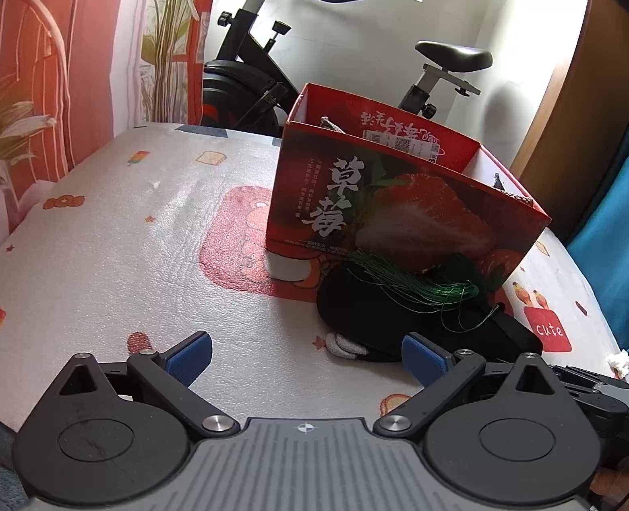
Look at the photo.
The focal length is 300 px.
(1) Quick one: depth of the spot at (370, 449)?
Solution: approx. 5.0 cm
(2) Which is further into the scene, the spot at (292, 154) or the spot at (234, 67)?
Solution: the spot at (234, 67)
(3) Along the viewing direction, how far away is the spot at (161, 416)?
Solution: approx. 5.5 cm
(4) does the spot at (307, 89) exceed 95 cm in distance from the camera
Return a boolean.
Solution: false
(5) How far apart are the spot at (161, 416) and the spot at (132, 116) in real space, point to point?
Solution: approx. 59.4 cm
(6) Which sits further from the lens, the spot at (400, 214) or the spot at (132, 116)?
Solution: the spot at (132, 116)
